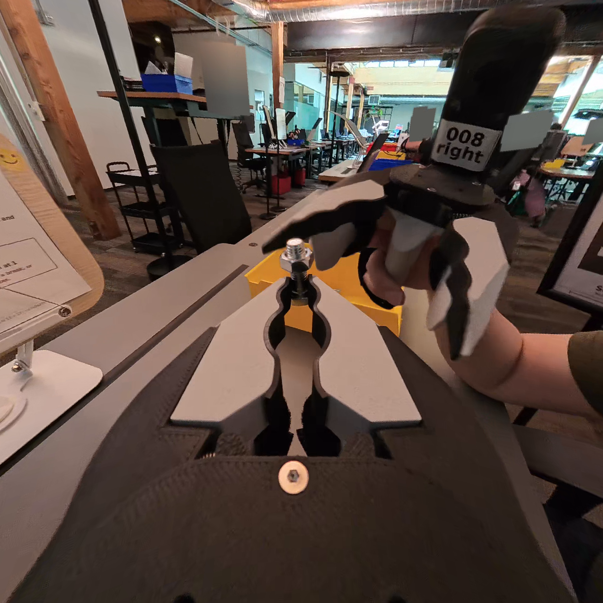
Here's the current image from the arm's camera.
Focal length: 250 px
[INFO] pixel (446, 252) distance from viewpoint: 15.3 cm
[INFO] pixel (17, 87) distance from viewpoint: 297.6 cm
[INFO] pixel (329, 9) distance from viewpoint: 429.4 cm
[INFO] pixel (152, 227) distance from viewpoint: 299.9 cm
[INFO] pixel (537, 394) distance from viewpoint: 32.4 cm
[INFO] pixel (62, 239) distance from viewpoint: 32.6 cm
